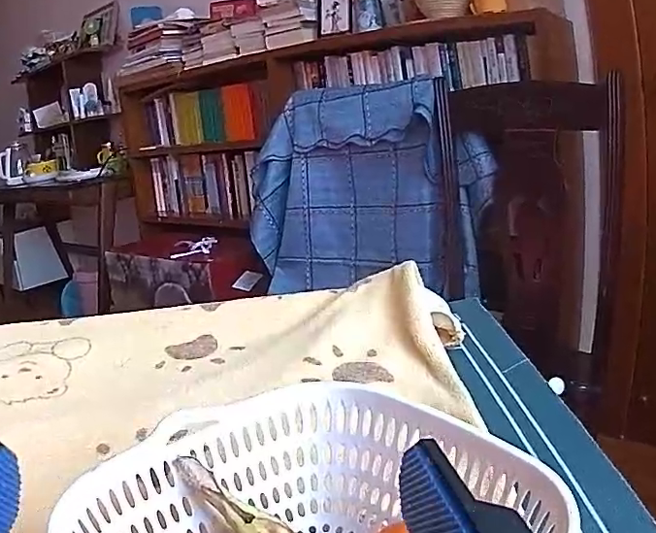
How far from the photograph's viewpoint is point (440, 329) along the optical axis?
501mm

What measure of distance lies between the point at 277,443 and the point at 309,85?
1.55 meters

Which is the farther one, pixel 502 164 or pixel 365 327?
pixel 502 164

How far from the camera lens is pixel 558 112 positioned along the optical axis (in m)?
1.09

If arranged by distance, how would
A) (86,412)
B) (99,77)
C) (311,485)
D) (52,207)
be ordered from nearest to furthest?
(311,485)
(86,412)
(99,77)
(52,207)

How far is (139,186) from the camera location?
225.3cm

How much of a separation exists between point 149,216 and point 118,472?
213.9 centimetres

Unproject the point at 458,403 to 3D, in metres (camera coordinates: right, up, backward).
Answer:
(0.090, -0.090, -0.391)

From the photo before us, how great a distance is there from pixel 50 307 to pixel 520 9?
2775 mm

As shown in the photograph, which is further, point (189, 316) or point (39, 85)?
point (39, 85)

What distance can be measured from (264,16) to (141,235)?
41.40 inches

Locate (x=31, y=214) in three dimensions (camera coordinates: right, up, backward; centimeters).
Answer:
(-165.2, 31.2, -306.7)

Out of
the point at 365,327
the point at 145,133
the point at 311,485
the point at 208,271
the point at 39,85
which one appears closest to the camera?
the point at 311,485

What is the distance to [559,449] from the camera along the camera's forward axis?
34.8cm

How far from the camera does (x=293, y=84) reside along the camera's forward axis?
5.601 ft

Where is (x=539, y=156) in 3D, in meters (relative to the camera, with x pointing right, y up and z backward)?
(0.437, 0.221, -1.157)

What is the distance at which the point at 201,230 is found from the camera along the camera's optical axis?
2.13m

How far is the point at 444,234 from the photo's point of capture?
129.7 cm

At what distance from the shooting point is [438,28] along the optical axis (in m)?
1.35

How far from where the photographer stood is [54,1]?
9.045 feet

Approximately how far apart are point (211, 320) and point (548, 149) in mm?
873

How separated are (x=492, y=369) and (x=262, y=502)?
0.25 m
